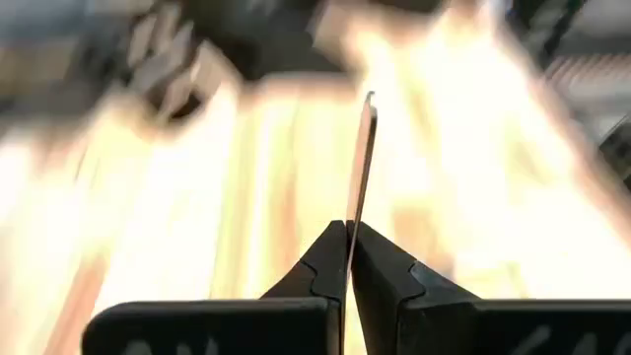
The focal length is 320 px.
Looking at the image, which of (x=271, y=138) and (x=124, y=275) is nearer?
(x=124, y=275)

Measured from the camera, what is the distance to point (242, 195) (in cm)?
35.3

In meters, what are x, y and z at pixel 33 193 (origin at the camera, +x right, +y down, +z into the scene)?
(-0.334, 0.015, 0.369)

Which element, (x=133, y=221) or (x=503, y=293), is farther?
(x=133, y=221)

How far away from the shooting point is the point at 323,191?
35.1cm

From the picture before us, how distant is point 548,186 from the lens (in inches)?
13.36

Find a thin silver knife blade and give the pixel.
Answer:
[362, 159]

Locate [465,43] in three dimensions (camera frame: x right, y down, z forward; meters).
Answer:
(0.257, -0.239, 0.554)

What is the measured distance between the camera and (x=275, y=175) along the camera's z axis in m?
0.371

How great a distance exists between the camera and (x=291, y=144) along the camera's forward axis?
15.92 inches

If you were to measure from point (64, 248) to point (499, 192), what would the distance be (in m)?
0.452

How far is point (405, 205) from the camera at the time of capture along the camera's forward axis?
333 mm

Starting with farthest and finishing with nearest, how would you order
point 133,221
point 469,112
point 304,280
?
point 469,112, point 133,221, point 304,280

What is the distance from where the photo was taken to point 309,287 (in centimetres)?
6.3

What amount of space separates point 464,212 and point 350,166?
132 mm

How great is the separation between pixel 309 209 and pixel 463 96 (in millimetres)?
290

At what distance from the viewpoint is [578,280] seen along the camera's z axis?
10.67 inches

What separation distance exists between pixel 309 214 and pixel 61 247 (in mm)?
252
